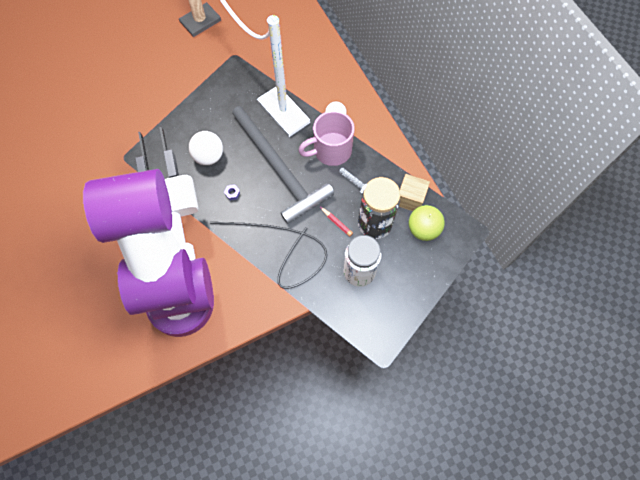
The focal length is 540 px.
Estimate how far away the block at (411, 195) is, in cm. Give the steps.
Actual size ≈ 6.4 cm
Edges: (407, 209), (417, 178)
Size in pixels = sqrt((417 - 407)^2 + (209 - 178)^2) = 33 px
Distance = focal length * actual size / size in pixels = 540 * 6.4 / 33 = 104.7 cm
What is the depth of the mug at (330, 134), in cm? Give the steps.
Actual size ≈ 10.2 cm
Edges: (321, 161), (338, 112)
Size in pixels = sqrt((338 - 321)^2 + (161 - 112)^2) = 52 px
Distance = focal length * actual size / size in pixels = 540 * 10.2 / 52 = 105.9 cm
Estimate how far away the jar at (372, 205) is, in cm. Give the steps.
Actual size ≈ 6.1 cm
Edges: (361, 202), (395, 213)
Size in pixels = sqrt((395 - 361)^2 + (213 - 202)^2) = 36 px
Distance = focal length * actual size / size in pixels = 540 * 6.1 / 36 = 91.5 cm
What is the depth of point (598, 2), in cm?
207.7
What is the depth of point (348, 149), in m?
1.074
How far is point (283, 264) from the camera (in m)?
1.026
